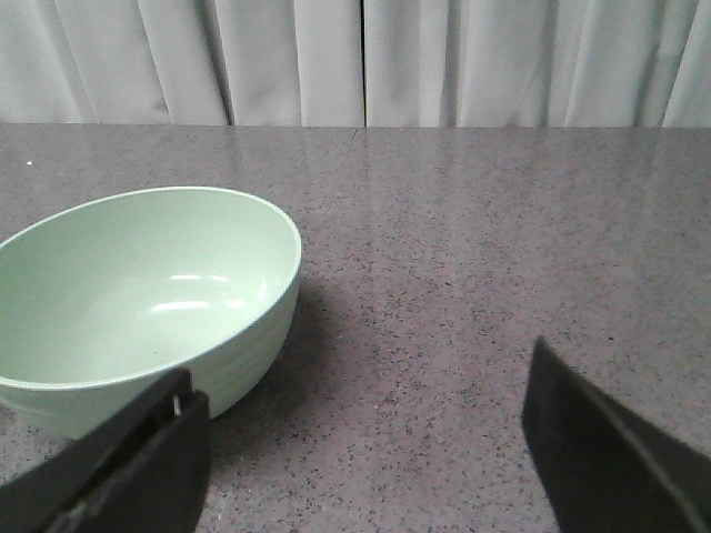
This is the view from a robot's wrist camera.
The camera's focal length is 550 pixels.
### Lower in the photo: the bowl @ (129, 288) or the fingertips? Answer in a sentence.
The fingertips are lower in the photo.

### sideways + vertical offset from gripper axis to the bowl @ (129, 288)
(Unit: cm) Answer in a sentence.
To line the gripper up with the bowl @ (129, 288) in its own frame, it should move 17.2 cm to the left and 9.8 cm down.

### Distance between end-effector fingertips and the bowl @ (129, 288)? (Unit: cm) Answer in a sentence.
Right now, the bowl is 34.1 cm from the gripper tips.

